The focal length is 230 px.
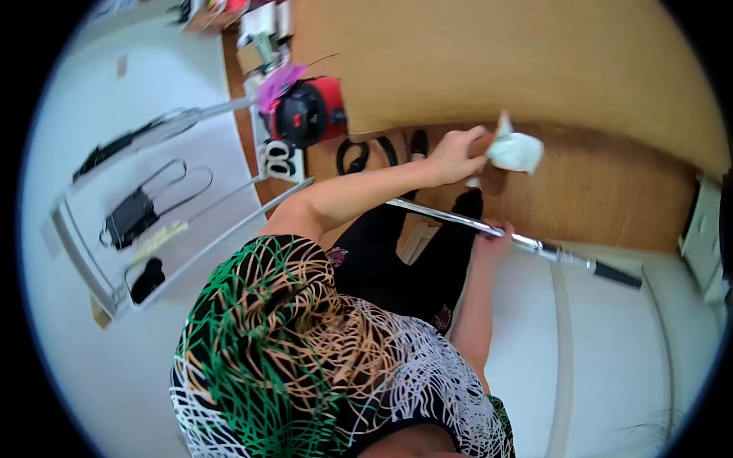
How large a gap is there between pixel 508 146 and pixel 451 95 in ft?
0.679

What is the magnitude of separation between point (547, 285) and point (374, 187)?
0.880 meters

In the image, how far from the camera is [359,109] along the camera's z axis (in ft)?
1.913

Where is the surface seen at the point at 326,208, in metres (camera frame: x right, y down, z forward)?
(-0.078, -0.025, 0.327)

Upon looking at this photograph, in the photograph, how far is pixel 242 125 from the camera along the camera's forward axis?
54.45 inches

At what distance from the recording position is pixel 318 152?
142.6cm

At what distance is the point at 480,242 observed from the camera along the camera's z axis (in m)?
0.515

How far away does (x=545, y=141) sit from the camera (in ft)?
2.607

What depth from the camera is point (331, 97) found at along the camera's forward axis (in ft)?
2.698

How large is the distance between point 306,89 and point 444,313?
950 mm

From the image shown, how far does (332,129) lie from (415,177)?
67.6 cm

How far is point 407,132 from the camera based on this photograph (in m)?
1.046

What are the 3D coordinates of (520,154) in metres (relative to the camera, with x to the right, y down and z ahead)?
(0.231, -0.120, 0.324)

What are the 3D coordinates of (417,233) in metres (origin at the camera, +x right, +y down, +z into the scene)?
(0.200, 0.038, 1.267)

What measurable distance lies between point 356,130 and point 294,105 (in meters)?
0.338

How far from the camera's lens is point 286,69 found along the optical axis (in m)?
0.741

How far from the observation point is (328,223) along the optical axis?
1.144 feet

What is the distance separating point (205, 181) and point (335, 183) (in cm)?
92.2
